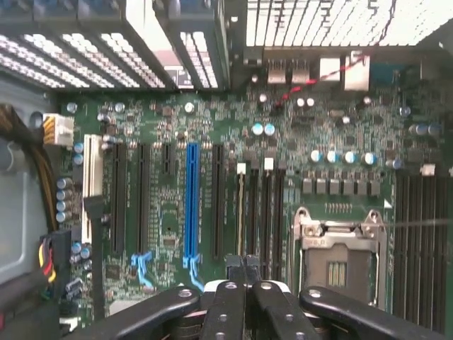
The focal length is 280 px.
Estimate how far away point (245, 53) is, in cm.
19.6
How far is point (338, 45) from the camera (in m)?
0.184
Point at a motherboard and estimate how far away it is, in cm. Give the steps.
Pixel: (205, 178)
Endpoints: (61, 209), (398, 193)
Span in pixels = sqrt((398 - 61)^2 + (209 - 193)^2) = 337 px
Physical span ≈ 27.1 cm
Distance from the camera = focal length * physical span / span in pixels = 280 * 27.1 / 337 = 22.5 cm
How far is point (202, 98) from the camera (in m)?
0.227
